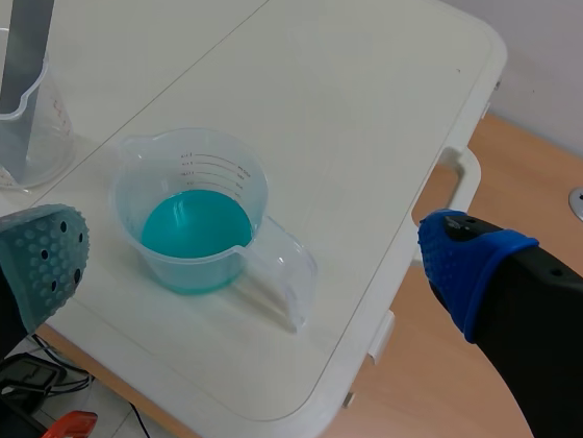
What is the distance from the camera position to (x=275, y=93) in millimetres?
403

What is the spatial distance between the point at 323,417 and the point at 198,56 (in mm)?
349

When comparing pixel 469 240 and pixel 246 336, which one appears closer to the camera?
pixel 469 240

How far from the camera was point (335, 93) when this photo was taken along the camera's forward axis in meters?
0.41

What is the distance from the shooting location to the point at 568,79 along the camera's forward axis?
24.99 inches

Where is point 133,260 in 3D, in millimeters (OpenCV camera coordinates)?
(-118, 31, 305)

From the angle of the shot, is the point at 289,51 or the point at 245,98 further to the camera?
the point at 289,51

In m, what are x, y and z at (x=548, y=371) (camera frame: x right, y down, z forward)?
(0.046, 0.027, 0.073)

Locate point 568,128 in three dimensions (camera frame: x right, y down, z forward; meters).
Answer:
(0.485, -0.158, 0.701)

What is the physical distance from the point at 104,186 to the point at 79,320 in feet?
0.36

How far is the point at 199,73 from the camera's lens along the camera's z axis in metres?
0.40

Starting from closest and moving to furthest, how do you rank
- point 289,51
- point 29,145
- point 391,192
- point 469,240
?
point 469,240 → point 29,145 → point 391,192 → point 289,51

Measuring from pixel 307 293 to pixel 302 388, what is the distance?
6.7cm

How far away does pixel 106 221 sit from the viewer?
316 millimetres

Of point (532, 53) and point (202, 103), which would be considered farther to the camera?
point (532, 53)

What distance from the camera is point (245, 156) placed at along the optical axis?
0.27m

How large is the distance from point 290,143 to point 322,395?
0.705ft

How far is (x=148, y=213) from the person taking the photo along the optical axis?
11.57 inches

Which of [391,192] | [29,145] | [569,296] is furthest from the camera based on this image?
[391,192]

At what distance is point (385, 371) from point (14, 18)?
48.8 cm

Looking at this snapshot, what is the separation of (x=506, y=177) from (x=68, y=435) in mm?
723

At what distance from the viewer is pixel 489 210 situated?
66.3cm

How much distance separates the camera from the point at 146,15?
432mm
